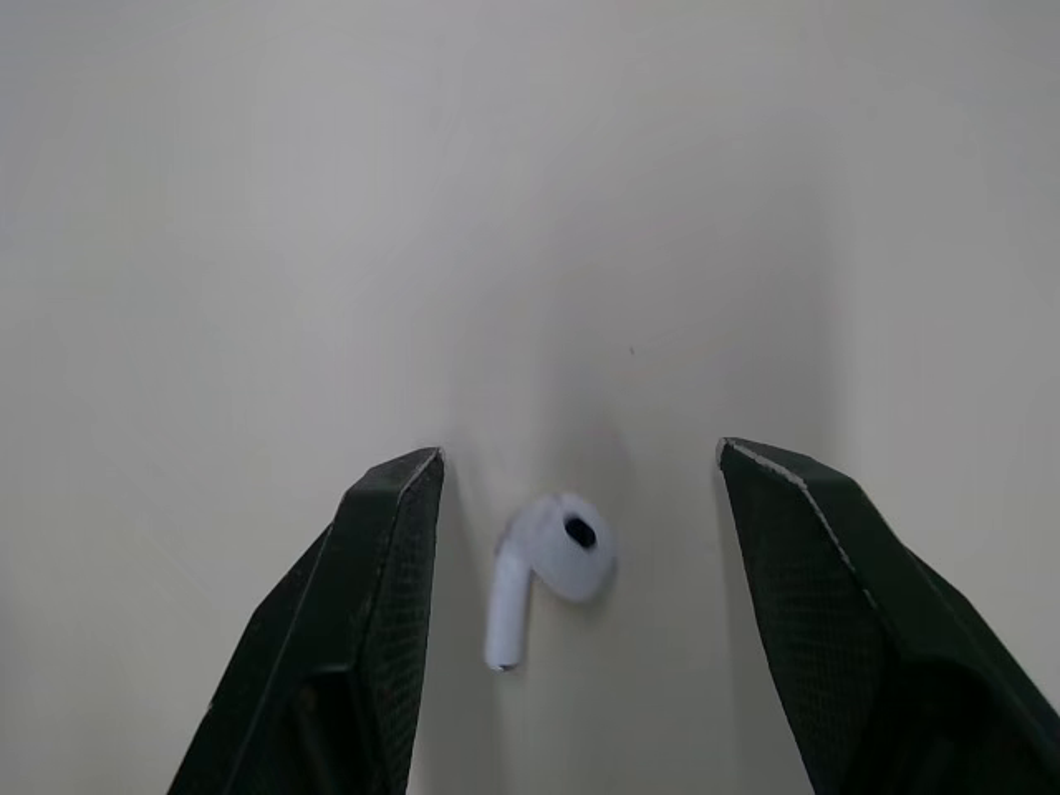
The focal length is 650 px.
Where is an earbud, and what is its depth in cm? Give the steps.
Pixel: (557, 539)
Edge pixels: (489, 614), (600, 515)
Apparent size = √((600 - 489)² + (614 - 515)²) = 149 px
True size ≈ 2.4 cm
Distance from the camera = focal length · true size / apparent size = 650 · 2.4 / 149 = 10.5 cm
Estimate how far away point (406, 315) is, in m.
0.104
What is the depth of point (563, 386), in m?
0.104
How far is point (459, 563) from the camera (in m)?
0.103
